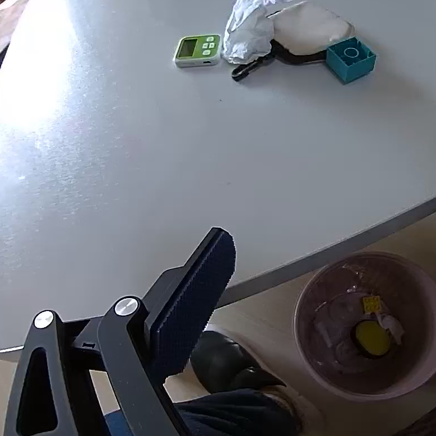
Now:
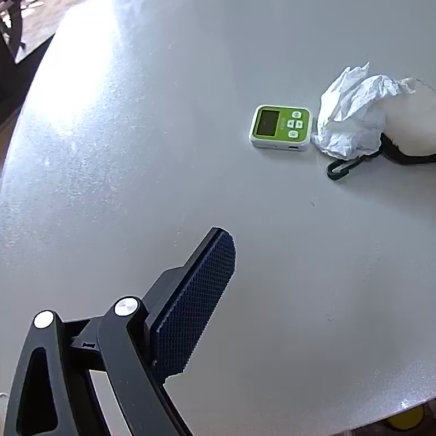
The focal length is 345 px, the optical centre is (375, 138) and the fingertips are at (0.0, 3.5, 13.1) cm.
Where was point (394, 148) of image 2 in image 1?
[285, 51]
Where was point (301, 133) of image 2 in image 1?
[212, 50]
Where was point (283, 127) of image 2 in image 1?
[199, 49]
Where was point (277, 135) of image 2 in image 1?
[194, 55]
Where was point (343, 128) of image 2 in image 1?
[240, 37]
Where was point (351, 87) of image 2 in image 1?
[244, 4]
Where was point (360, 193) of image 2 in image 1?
[258, 88]
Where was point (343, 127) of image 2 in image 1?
[240, 37]
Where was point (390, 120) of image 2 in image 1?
[280, 29]
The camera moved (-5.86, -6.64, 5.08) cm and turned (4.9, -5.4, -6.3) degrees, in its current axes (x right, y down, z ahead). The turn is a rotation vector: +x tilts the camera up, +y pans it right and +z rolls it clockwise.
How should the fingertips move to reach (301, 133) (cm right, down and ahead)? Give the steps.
Same point in image 1: (212, 50)
Lens distortion: too large to triangulate
Depth by eye ≈ 25.7 cm
Right of the camera = (x − centre x) × depth / focal length = (301 − 375) × 25.7 / 345 = -5.5 cm
Down from the camera = (y − centre y) × depth / focal length = (133 − 138) × 25.7 / 345 = -0.4 cm
Offset = (right, down, depth) − fingertips = (-5.5, -0.4, 25.7) − (0.0, 3.5, 13.1) = (-5.5, -3.9, 12.6) cm
Between the fingers? no
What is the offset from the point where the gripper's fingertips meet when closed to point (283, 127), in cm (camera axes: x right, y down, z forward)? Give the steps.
Same point in image 1: (199, 49)
Lens distortion: too large to triangulate
Depth by eye ≈ 25.8 cm
Right of the camera = (x − centre x) × depth / focal length = (283 − 375) × 25.8 / 345 = -6.9 cm
Down from the camera = (y − centre y) × depth / focal length = (127 − 138) × 25.8 / 345 = -0.8 cm
Offset = (right, down, depth) − fingertips = (-6.9, -0.8, 25.8) − (0.0, 3.5, 13.1) = (-6.9, -4.3, 12.7) cm
Between the fingers? no
